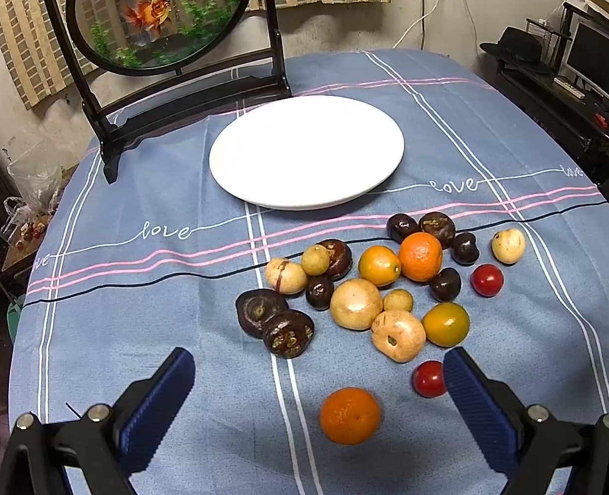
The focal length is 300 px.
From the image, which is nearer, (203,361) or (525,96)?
(203,361)

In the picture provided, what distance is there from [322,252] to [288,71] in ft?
1.65

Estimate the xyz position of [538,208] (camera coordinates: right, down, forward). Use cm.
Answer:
(30.4, -5.6, 30.8)

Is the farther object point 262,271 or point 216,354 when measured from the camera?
point 262,271

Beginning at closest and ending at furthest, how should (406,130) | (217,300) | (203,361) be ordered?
(203,361) → (217,300) → (406,130)

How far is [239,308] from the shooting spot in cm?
26.6

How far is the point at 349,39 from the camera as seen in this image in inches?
39.06

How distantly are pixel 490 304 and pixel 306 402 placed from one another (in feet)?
0.64

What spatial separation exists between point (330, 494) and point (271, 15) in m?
0.61

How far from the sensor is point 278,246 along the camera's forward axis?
32.3 centimetres

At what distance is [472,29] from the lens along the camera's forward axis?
941 millimetres

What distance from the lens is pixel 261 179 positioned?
0.38 m

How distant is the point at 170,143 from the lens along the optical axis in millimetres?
473

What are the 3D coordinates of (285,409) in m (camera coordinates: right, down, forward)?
(-0.016, 0.131, 0.222)

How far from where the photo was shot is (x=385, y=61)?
567 mm

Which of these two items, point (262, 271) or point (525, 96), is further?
point (525, 96)

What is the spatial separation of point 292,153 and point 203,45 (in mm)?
254

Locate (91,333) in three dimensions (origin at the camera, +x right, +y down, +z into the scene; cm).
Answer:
(-24.5, 9.4, 27.4)

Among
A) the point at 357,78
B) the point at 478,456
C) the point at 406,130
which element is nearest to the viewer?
the point at 478,456

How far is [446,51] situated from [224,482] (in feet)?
5.05

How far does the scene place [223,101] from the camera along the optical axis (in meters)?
0.49

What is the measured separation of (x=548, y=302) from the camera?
0.789ft

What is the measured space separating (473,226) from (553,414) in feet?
0.73
